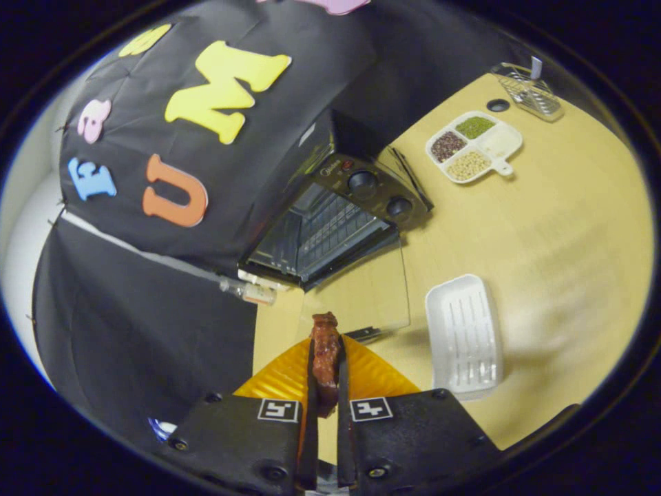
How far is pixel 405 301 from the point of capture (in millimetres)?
301

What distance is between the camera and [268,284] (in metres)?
0.576

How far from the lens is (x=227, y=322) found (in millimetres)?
766

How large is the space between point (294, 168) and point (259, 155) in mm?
344

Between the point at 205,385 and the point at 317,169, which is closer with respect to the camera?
the point at 317,169

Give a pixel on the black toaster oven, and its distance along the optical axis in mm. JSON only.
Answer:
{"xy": [335, 213], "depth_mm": 463}

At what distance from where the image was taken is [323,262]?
44.0 cm

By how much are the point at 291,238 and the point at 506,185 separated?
46.2cm

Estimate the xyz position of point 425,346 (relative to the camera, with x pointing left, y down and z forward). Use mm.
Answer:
(-123, 144, 241)

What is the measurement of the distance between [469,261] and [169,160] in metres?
0.836

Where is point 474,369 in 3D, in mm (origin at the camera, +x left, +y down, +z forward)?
(-155, 148, 162)

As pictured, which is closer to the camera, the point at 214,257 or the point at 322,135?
the point at 322,135

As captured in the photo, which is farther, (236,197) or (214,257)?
(214,257)

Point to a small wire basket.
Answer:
[526,89]

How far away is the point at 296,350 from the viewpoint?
0.387 feet

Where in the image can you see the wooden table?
[555,241]

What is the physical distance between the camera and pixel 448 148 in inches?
11.87

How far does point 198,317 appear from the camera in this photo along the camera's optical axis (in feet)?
2.330

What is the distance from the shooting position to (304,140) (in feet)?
1.183

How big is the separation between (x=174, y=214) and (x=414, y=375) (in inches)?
35.71

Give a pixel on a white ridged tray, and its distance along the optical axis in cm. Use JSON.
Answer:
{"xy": [465, 337], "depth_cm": 19.5}
